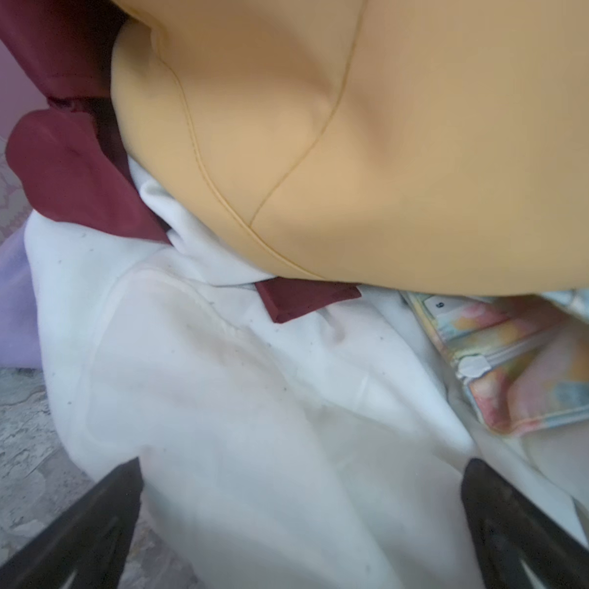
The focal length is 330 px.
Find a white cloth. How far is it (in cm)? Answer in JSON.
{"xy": [300, 440], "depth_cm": 9.2}
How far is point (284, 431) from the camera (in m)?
0.092
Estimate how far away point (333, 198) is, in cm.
8.3
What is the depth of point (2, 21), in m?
0.102
